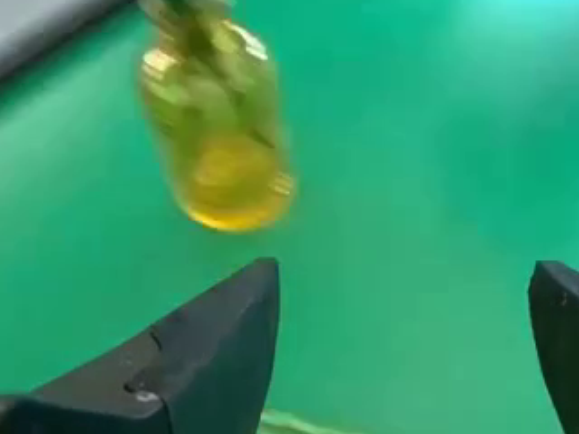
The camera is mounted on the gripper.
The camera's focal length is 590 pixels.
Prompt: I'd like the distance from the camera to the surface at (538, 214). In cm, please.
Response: I'd estimate 32 cm.

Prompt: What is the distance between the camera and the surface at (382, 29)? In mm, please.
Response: It's 433 mm away.

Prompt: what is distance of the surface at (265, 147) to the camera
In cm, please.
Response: Around 29 cm.

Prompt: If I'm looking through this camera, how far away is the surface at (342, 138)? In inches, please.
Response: Estimated at 15 in.

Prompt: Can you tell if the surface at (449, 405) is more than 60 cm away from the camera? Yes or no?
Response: no

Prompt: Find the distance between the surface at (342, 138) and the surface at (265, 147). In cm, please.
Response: Straight line: 10 cm.

